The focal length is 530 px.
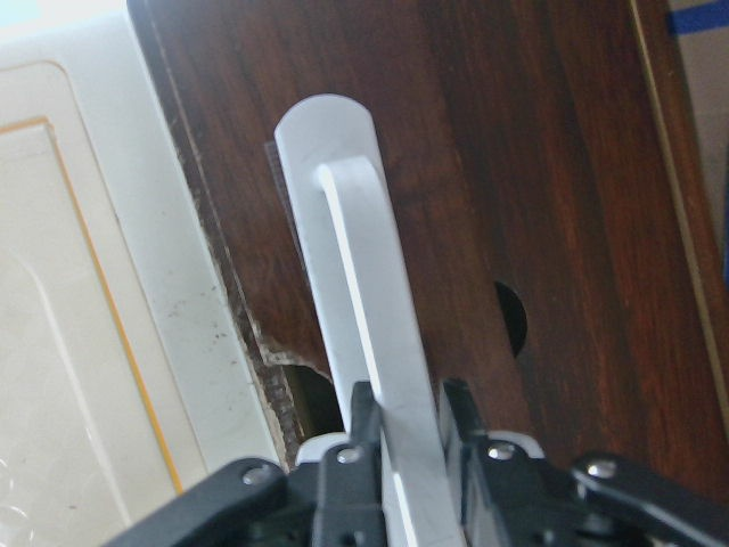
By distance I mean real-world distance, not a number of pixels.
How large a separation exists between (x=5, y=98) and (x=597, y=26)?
22.5 cm

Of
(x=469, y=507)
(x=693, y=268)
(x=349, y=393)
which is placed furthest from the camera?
(x=693, y=268)

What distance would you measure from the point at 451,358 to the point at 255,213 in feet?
0.25

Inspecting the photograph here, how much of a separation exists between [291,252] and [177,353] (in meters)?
0.07

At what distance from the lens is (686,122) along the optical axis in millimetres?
225

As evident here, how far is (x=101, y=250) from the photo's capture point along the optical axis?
19.4 centimetres

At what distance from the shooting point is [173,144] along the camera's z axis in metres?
0.19

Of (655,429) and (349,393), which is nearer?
(349,393)

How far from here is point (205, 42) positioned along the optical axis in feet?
0.51

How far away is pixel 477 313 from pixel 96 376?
14.1cm

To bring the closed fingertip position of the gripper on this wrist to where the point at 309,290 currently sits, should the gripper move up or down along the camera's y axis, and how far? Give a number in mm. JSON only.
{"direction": "up", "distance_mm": 33}

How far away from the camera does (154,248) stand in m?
0.20

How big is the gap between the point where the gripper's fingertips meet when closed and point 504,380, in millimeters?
37

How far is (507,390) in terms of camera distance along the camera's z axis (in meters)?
0.18

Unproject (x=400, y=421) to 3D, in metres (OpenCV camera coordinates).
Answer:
(0.007, 0.038, 0.134)

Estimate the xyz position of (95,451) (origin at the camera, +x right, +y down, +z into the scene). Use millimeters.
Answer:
(-104, 67, 199)

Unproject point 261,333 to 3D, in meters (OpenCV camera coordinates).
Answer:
(-0.035, 0.019, 0.167)

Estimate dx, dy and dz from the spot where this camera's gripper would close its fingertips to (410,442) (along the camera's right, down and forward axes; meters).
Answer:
(-0.002, 0.005, -0.024)

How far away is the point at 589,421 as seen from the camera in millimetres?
228

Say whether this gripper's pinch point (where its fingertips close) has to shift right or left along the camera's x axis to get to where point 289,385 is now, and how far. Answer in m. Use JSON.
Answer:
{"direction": "left", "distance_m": 0.043}

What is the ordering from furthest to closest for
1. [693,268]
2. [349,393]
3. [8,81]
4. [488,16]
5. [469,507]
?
[693,268]
[488,16]
[8,81]
[349,393]
[469,507]

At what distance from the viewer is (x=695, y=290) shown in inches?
9.12

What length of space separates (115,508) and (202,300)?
8.6cm

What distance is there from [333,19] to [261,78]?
0.03m

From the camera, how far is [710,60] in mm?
207

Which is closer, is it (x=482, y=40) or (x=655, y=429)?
(x=482, y=40)
